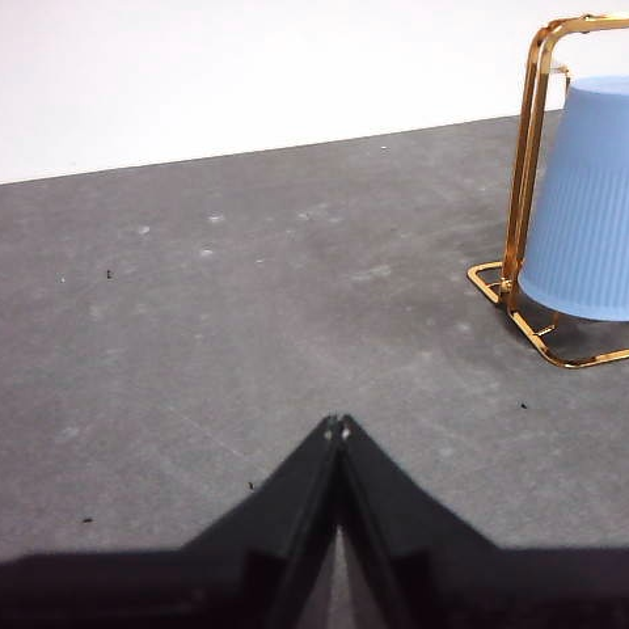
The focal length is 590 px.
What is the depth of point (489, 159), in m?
0.641
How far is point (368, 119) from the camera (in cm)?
73.6
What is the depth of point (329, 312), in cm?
39.1
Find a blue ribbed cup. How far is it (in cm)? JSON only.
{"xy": [603, 258], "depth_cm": 28.7}
